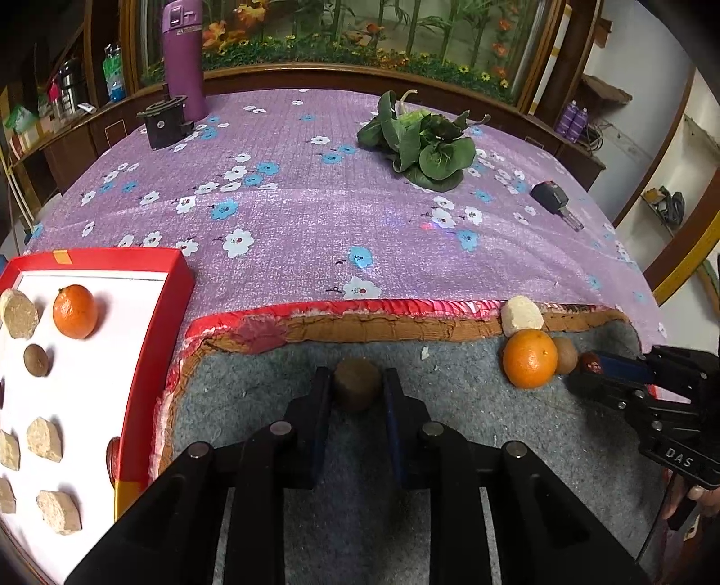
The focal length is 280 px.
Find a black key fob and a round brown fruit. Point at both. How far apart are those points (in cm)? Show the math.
Black key fob: at (551, 196), depth ≈ 27.1 cm
Round brown fruit: at (357, 385), depth ≈ 11.2 cm
Difference across the image ≈ 30.2 cm
Depth difference = 27.1 - 11.2 = 15.9 cm
Straight-line distance = √(difference across the image² + depth difference²) = √(30.2² + 15.9²) = 34.1 cm
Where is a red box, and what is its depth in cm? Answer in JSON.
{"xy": [149, 360], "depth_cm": 9.9}
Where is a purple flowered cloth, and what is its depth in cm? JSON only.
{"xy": [315, 216], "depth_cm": 19.7}
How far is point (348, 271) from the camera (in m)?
0.173
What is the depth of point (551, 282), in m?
0.196
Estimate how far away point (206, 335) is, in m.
0.126
